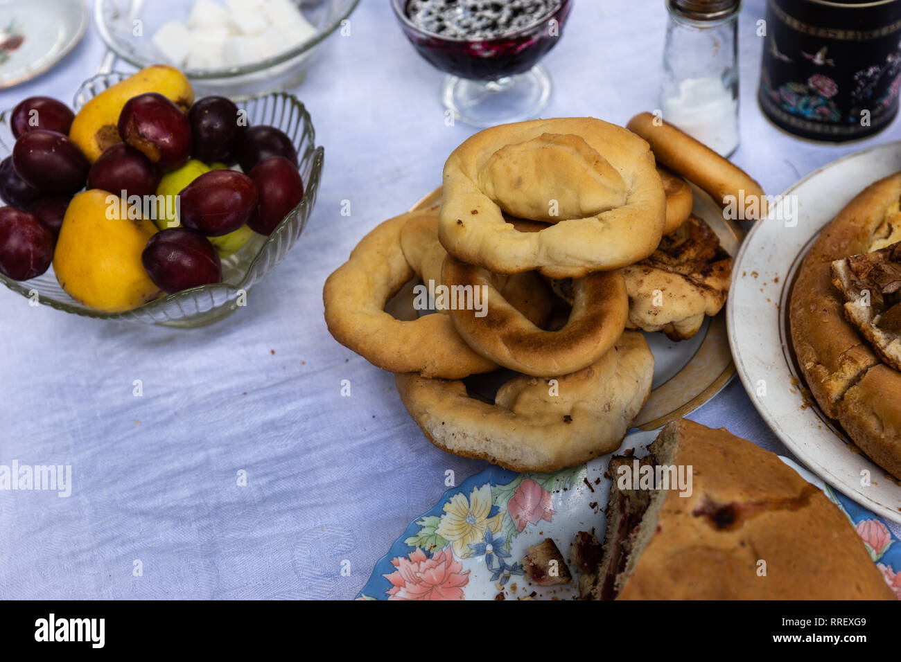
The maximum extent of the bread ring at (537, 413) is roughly 10 centimeters.
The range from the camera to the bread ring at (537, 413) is 56 centimeters.
